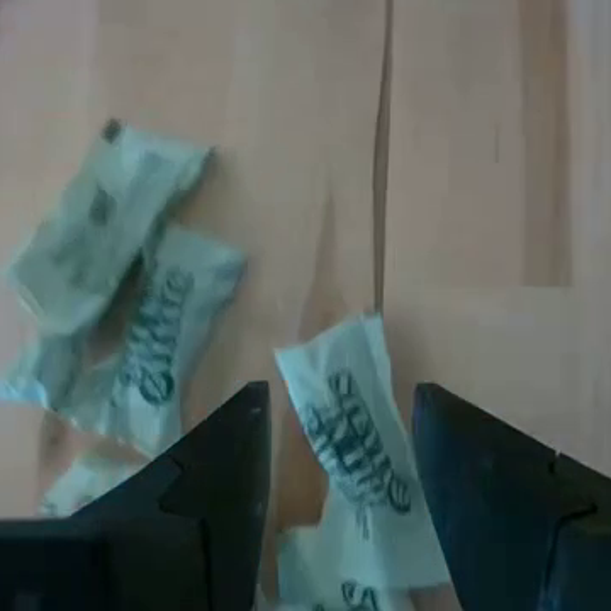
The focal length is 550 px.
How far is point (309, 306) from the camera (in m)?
0.14
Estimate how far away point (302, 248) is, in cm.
14.0
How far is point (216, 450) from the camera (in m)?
0.07
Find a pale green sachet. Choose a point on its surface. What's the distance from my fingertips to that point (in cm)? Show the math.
Where the fingertips would meet: at (344, 406), depth ≈ 11.0 cm
Pale green sachet: at (140, 172), depth ≈ 14.6 cm
Forward = object depth - fingertip depth = 14.6 - 11.0 = 3.6 cm
Right of the fingertips ≈ -5.1 cm
Down from the fingertips ≈ -5.6 cm
Straight-line distance = √(forward² + right² + down²) = √(3.6² + (-5.1)² + (-5.6)²) = 8.4 cm
